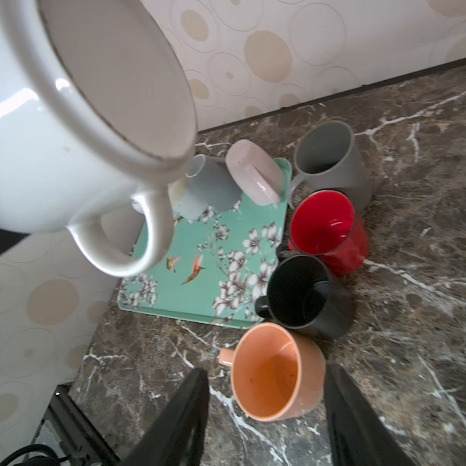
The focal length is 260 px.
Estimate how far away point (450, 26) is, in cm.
40.2
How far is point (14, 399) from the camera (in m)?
0.593
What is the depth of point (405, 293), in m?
0.319
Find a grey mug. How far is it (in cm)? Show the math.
Pixel: (335, 148)
Endpoints: (295, 164), (364, 166)
Span in the image = √((364 − 295)² + (166 − 164)²) = 69 px
Physical span ≈ 8.9 cm
Distance = focal length × physical span / span in the image = 260 × 8.9 / 69 = 33.5 cm
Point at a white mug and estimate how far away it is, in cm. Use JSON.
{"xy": [66, 115], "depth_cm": 7.5}
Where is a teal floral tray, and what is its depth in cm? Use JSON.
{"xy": [208, 282], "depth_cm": 50.3}
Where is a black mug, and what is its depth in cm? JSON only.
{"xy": [309, 303], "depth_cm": 37.5}
